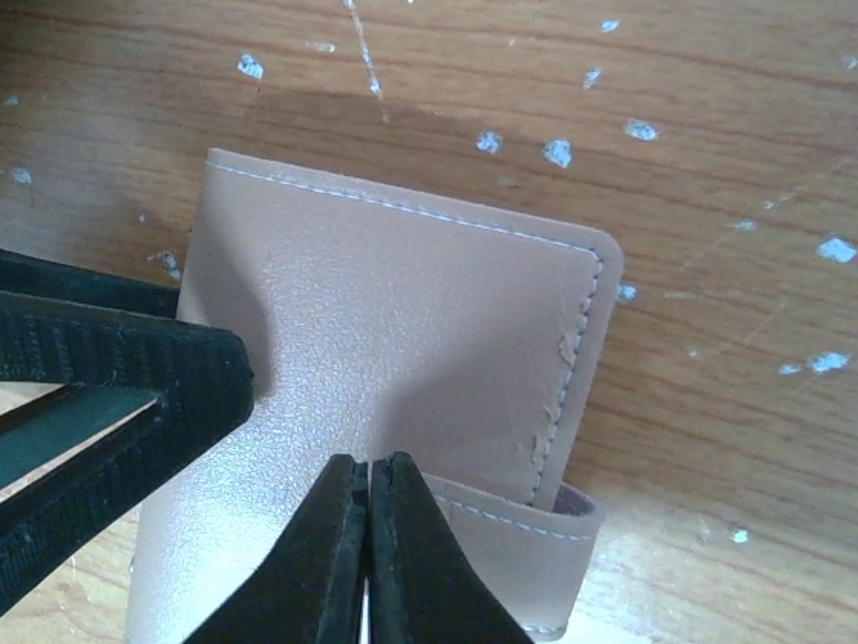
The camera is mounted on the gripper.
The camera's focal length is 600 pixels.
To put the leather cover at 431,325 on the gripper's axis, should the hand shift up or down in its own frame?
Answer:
up
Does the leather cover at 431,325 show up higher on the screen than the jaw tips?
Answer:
yes
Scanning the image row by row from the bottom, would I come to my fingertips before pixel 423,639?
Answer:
no
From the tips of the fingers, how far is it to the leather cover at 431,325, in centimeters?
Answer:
about 2.6 cm
